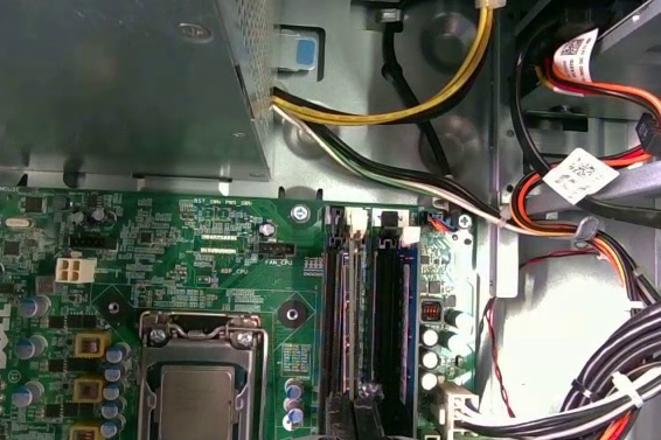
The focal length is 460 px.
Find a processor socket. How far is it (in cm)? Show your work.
Pixel: (199, 403)
Edges: (158, 406), (234, 406)
Span in the image = 234 - 158 = 76 px
Real span ≈ 3.1 cm
Distance = focal length * real span / span in the image = 460 * 3.1 / 76 = 18.8 cm
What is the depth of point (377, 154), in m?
0.214
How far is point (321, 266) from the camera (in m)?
0.200
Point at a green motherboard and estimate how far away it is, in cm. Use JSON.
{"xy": [221, 250], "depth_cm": 19.8}
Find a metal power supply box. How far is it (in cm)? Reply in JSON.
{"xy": [92, 63], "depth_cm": 8.8}
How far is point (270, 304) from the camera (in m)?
0.198
